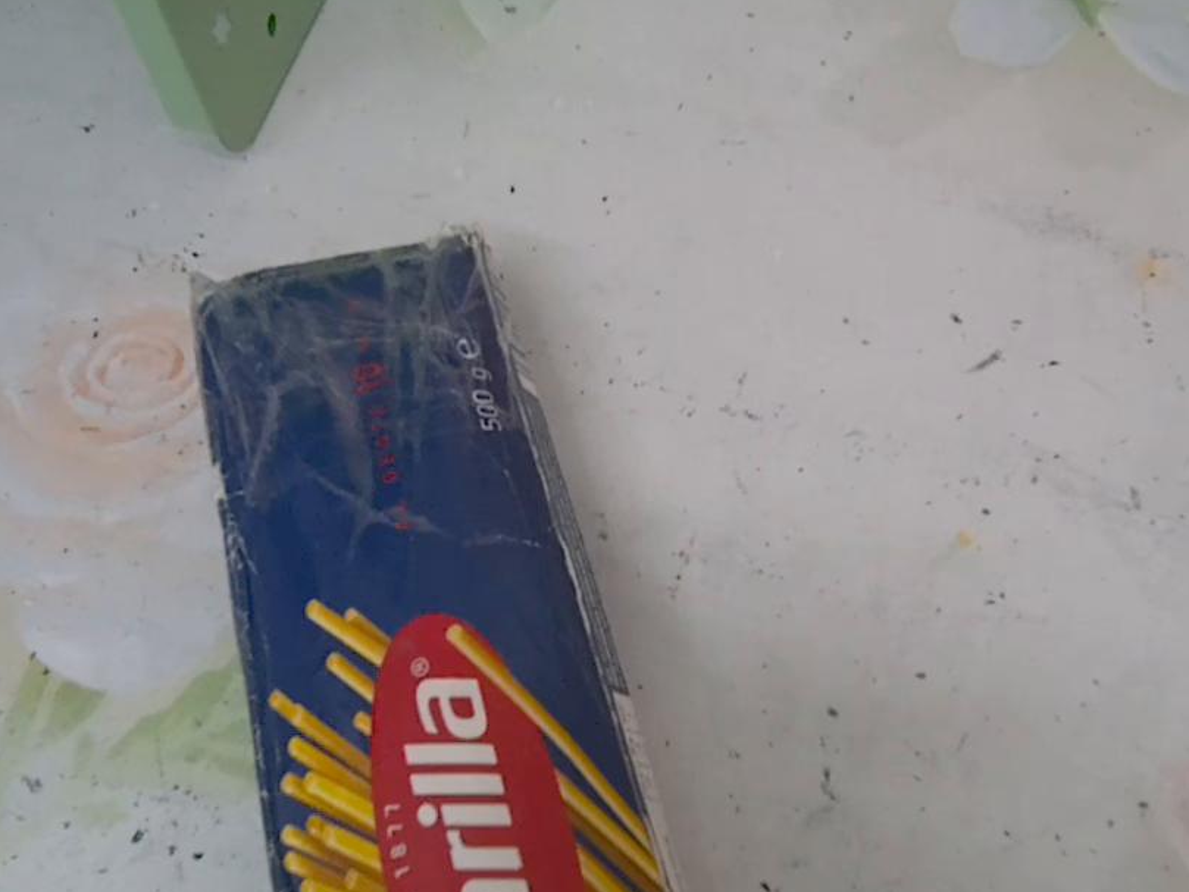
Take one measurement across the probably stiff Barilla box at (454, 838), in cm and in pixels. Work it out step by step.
Real span ≈ 6.6 cm
Opposite edges: (277, 877), (641, 797)
Apparent span = √((641 − 277)² + (877 − 797)²) = 373 px
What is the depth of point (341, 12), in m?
0.303
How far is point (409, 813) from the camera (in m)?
0.172
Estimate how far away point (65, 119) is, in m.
0.282
